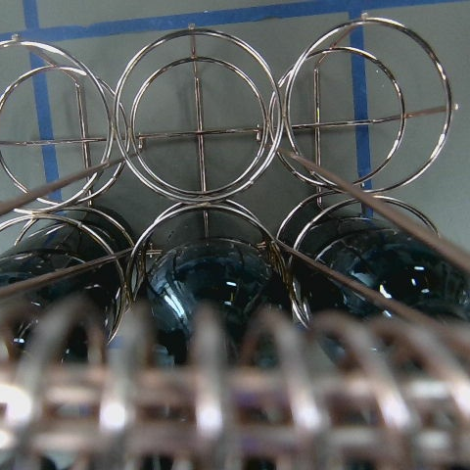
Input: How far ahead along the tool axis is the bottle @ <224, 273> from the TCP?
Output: Approx. 3.2 centimetres.
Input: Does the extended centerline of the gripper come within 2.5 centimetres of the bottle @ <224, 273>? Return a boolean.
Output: False
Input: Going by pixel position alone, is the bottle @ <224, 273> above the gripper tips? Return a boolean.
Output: True.
